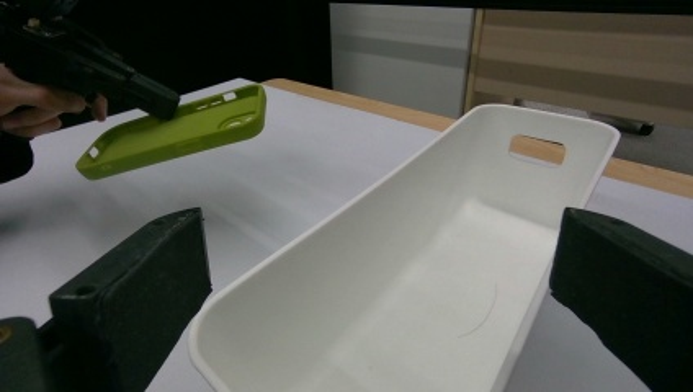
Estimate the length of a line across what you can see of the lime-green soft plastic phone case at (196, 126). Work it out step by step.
Real size ≈ 15.6 cm
Opposite edges: (79, 160), (263, 107)
Size in the image = sqrt((263 - 79)^2 + (160 - 107)^2) = 191 px
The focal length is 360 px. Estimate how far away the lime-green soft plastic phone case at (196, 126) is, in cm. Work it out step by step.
Depth = focal length * real size / size in the image = 360 * 15.6 / 191 = 29.4 cm
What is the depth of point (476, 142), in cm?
29.4
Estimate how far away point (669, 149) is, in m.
1.619
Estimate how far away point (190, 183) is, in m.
0.394
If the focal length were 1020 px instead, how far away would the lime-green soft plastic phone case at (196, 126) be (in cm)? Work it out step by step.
Depth = focal length * real size / size in the image = 1020 * 15.6 / 191 = 83.3 cm
